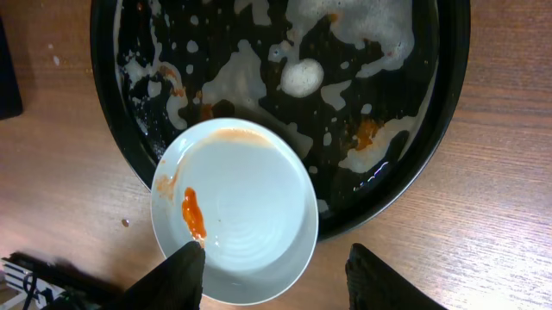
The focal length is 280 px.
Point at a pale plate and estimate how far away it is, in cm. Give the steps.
Location: (242, 170)
Edges: (171, 145), (300, 274)
Span in pixels = √((300 − 171)² + (274 − 145)²) = 182 px
Actual span ≈ 18.5 cm
Distance = focal length × actual span ÷ span in pixels = 280 × 18.5 ÷ 182 = 28.5 cm
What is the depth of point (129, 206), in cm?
38.1
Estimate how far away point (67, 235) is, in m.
0.450
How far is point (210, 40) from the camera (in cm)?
27.9
